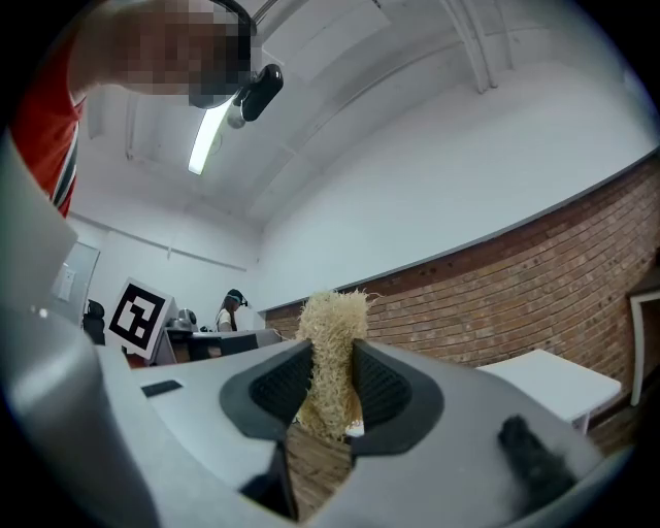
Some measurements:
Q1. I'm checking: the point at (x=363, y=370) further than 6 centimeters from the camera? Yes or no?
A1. yes

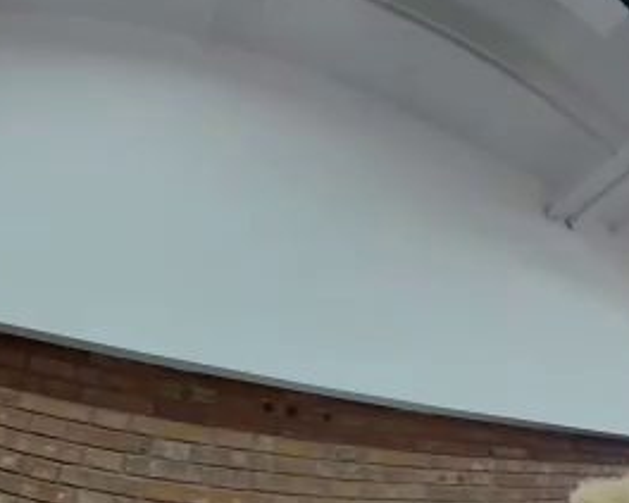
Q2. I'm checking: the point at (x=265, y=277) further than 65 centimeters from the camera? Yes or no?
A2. yes

